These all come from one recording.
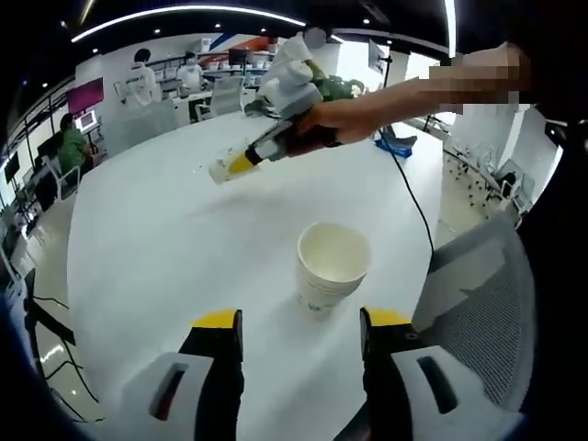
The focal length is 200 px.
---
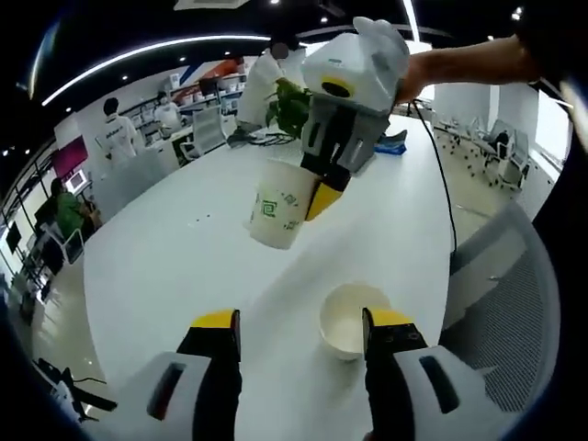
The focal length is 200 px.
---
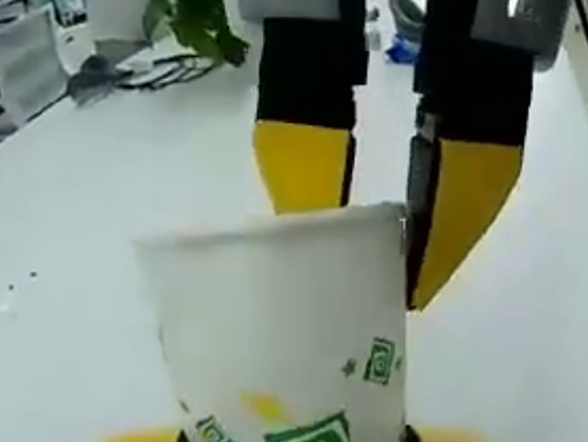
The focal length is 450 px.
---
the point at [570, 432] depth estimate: 23.5 centimeters
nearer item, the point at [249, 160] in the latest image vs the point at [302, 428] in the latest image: The point at [302, 428] in the latest image
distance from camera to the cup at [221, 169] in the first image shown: 31.1 centimeters
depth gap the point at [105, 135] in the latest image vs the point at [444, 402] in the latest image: 50.8 centimeters
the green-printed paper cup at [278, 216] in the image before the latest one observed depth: 19.4 centimeters
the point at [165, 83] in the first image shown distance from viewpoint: 293.6 centimeters
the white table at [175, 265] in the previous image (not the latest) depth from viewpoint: 37.8 centimeters
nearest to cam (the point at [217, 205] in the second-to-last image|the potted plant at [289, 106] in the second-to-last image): The point at [217, 205] in the second-to-last image
